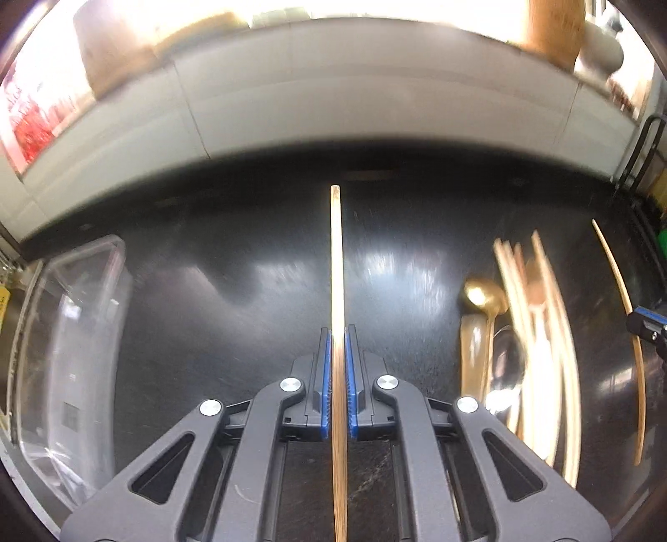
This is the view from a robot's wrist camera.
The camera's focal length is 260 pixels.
the pale tiled wall at (334,104) observed depth ... 20.2 centimetres.
the gold spoon at (484,296) depth estimate ... 17.3 centimetres.
the point at (249,309) distance from the point at (212,320) ... 3.3 centimetres.
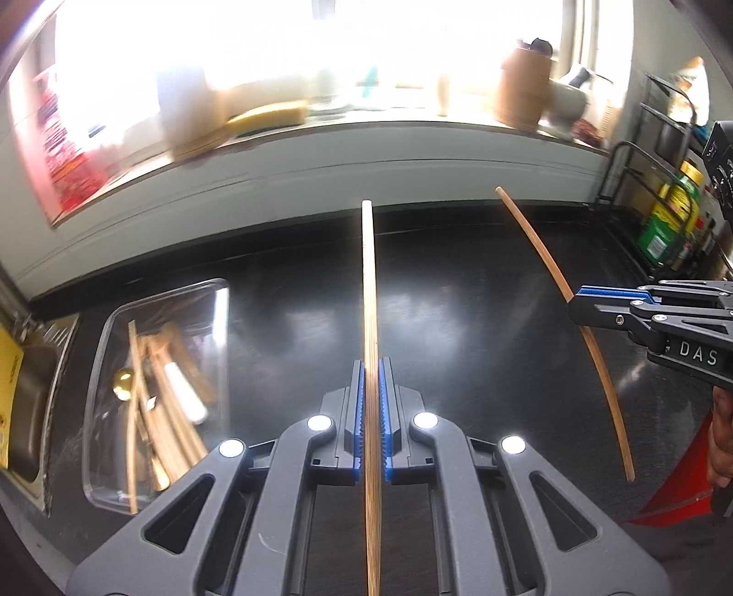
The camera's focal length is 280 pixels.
the point at (475,340) observed depth ... 30.1 centimetres.
the black countertop at (458,321) depth estimate ... 31.9 centimetres.
the point at (376,66) distance from the pale chopstick at (369,284) ... 33.4 centimetres.
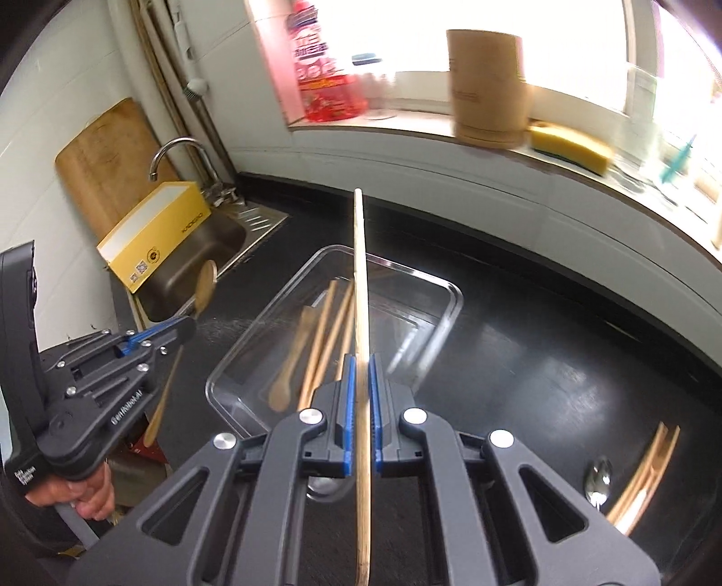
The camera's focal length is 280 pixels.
the black counter at (519,361) observed depth ... 27.8 centimetres.
the point at (263,352) depth estimate ... 33.7 centimetres.
the wooden chopstick at (360,271) distance from the black counter at (519,361) ... 24.3 centimetres.
